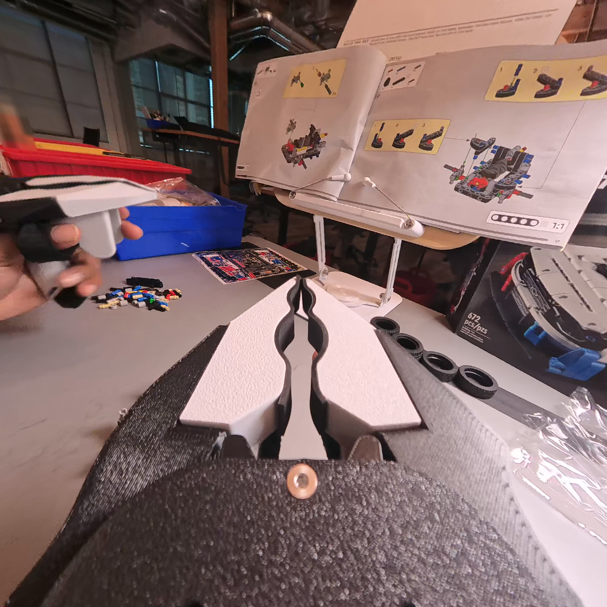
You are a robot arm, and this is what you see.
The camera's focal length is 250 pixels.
Of the red bin seen at <82, 164> and the booklet seen at <427, 131>, the more remote from the camera is the red bin.
Measured from the camera, the blue bin seen at <184, 223> is 20.7 inches away.
The difference in camera distance, the spot at <530, 260> minus the spot at <538, 219>, is 3.0 inches.
Of the sticker sheet seen at <249, 264> and the spot at <36, 37>, the one with the larger depth is the spot at <36, 37>.
